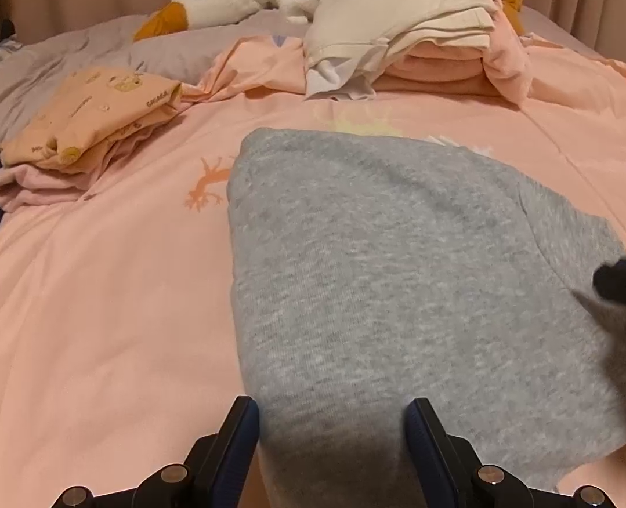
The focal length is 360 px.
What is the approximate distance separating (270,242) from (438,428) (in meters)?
0.108

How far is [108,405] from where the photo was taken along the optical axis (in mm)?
154

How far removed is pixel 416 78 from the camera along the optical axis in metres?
0.404

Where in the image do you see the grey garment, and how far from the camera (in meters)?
(395, 289), 0.144 meters

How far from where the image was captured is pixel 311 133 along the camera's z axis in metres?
0.220

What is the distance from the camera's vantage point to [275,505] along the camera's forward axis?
96mm

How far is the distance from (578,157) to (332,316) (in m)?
0.368

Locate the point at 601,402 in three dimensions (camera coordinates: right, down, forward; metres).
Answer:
(0.130, 0.060, 0.111)

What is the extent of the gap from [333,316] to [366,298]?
1.6cm

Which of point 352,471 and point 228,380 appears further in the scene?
point 228,380

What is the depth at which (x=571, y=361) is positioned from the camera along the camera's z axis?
4.94 inches

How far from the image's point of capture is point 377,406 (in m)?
0.109

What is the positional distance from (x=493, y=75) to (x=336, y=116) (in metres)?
0.209

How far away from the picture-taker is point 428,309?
0.141m

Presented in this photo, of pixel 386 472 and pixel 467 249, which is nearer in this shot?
pixel 386 472

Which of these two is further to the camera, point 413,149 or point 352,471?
point 413,149

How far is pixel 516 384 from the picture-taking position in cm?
12.0

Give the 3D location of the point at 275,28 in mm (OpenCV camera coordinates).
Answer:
(-65, -368, 495)
